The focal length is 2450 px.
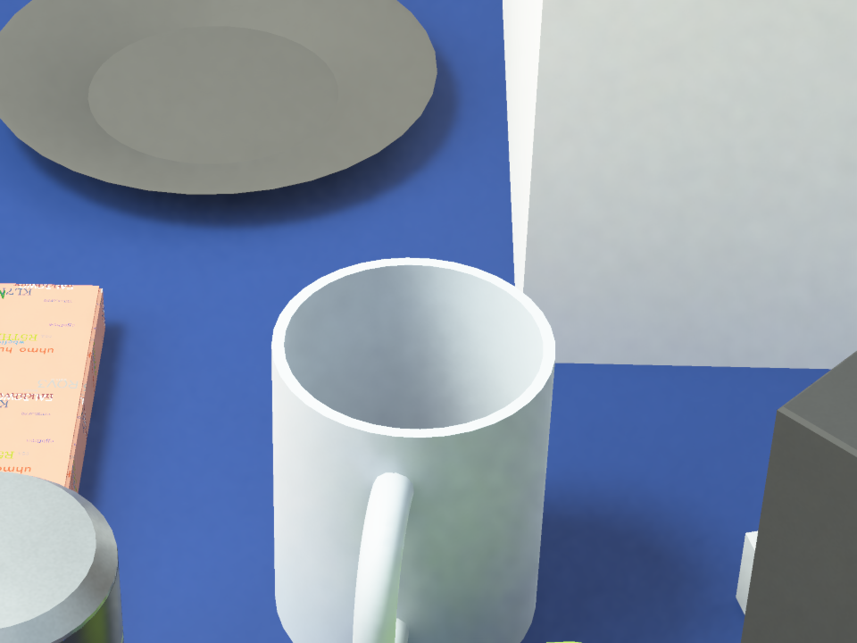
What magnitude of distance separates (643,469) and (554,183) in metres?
0.086

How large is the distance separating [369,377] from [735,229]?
0.125 meters

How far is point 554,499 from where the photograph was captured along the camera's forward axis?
69.1cm

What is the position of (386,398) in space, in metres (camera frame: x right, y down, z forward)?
(-0.011, 0.021, 0.658)

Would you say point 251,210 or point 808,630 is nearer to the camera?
point 808,630

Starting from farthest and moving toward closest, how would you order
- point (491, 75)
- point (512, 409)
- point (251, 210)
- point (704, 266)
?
point (491, 75) > point (251, 210) > point (704, 266) > point (512, 409)

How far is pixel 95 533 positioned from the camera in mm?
482

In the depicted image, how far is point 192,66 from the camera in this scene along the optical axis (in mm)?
853

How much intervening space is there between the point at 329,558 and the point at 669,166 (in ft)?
0.529

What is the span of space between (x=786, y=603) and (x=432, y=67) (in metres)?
0.393

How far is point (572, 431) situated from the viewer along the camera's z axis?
714 millimetres

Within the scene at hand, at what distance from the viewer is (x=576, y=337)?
0.732 meters

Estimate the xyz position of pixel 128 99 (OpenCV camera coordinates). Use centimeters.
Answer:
(-10.3, -7.6, 83.5)

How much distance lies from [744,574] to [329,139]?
0.769ft

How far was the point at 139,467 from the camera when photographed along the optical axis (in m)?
0.696

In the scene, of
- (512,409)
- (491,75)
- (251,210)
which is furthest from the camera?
(491,75)

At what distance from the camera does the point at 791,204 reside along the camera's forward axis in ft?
2.301

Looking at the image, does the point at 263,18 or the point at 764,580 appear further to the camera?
the point at 263,18

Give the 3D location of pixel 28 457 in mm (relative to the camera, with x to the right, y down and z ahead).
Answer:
(-110, 38, 674)

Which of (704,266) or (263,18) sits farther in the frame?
(263,18)

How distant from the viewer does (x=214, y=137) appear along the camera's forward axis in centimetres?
81.9

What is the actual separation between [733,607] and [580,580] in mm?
42

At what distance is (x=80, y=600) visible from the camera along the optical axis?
0.470 metres
